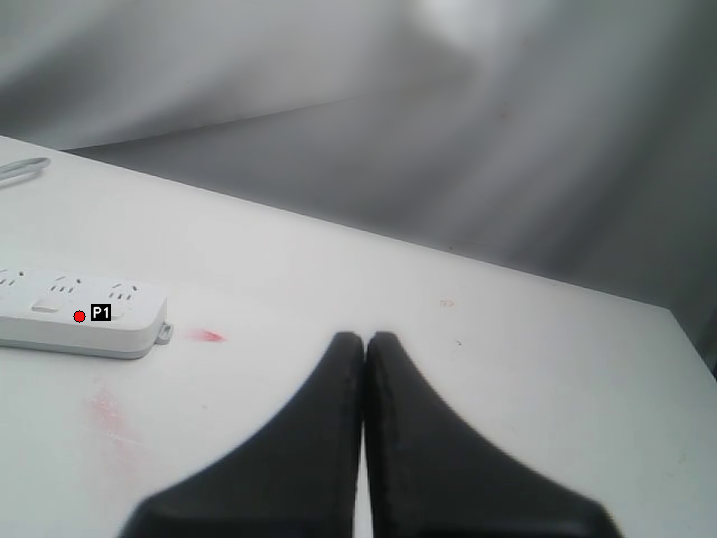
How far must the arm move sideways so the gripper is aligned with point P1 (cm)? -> Close to 20 centimetres left.
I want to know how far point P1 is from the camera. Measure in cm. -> I'd estimate 40 centimetres.
